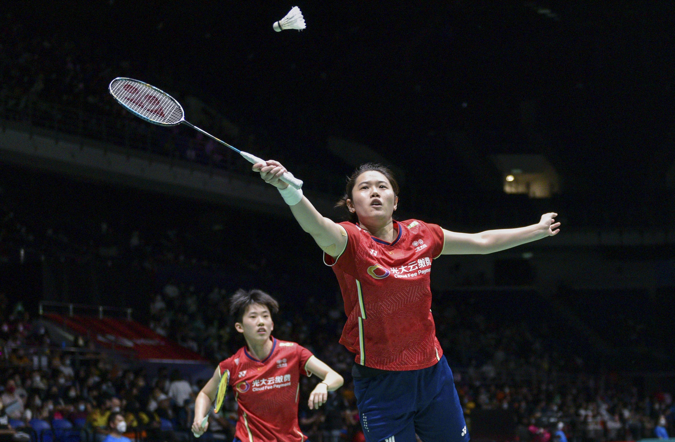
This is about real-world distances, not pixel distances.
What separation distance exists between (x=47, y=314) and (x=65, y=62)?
7379mm

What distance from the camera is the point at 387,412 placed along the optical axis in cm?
370

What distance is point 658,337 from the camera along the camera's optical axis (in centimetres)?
2669

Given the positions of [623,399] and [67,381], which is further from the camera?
[623,399]

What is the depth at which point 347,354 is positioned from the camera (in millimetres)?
21062

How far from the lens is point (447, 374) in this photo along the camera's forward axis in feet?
12.7

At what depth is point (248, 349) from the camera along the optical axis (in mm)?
6277

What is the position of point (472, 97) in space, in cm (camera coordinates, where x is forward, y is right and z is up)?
(2589, 461, 423)

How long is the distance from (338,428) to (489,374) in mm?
9807

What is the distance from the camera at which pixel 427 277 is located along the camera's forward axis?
12.6ft

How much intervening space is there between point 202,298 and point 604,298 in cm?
1508

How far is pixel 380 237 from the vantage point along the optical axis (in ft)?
12.9

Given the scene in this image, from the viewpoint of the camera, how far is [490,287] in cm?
2897

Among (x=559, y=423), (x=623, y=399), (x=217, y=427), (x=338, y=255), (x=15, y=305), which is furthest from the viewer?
(x=623, y=399)

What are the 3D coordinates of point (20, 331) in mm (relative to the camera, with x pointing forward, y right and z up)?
(15125, -6343, -2214)

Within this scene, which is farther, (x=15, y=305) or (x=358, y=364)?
(x=15, y=305)

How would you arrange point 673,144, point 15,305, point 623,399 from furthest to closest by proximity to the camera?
point 673,144, point 623,399, point 15,305

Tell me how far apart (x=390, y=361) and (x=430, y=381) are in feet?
0.83

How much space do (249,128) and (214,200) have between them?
164 inches

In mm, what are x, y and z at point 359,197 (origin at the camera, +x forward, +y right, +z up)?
(3877, 113, 122)

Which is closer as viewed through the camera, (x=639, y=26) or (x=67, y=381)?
(x=67, y=381)

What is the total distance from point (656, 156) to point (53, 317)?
20783mm

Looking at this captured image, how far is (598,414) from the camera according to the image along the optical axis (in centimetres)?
1927
